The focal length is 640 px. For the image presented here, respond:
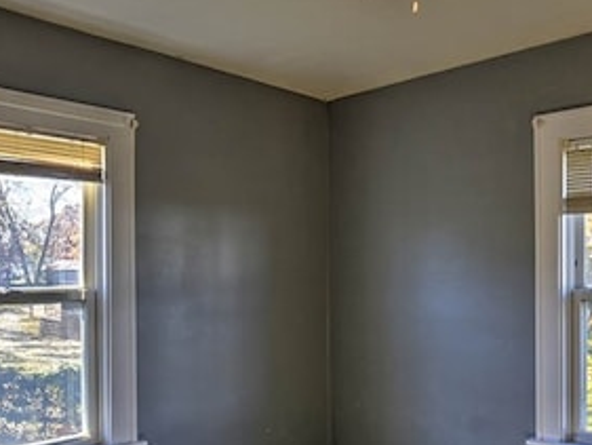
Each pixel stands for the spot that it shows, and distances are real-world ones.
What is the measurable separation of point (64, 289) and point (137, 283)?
12.2 inches

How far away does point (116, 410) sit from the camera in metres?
2.80

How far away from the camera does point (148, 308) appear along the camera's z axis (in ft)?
9.67

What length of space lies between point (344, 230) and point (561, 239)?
4.31 ft

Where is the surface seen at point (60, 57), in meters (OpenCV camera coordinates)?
(-0.92, -0.65, 2.75)

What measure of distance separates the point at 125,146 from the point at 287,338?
1320 mm

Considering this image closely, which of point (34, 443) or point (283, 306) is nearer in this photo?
point (34, 443)

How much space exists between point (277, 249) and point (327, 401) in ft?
3.12

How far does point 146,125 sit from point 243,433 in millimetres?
1575

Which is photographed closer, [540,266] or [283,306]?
[540,266]

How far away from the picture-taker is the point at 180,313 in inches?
120

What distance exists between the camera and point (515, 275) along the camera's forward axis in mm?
2793

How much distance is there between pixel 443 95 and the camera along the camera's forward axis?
3152mm

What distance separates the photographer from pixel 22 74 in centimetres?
265

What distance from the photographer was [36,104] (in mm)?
2651

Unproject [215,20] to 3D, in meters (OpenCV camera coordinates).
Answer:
(-0.30, -0.80, 2.66)

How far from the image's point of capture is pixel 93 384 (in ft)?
9.12

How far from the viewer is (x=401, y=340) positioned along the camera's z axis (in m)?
3.28

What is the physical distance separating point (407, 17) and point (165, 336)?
5.74 feet

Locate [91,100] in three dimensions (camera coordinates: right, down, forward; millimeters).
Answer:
(-829, -498, 2829)
